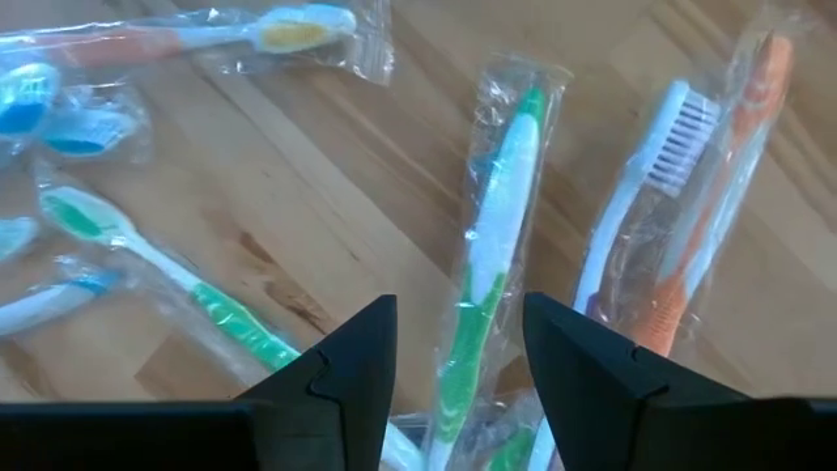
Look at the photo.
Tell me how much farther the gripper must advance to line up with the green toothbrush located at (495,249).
Approx. 2.2 centimetres
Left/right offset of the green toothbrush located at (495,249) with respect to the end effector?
Right: 1.0 centimetres
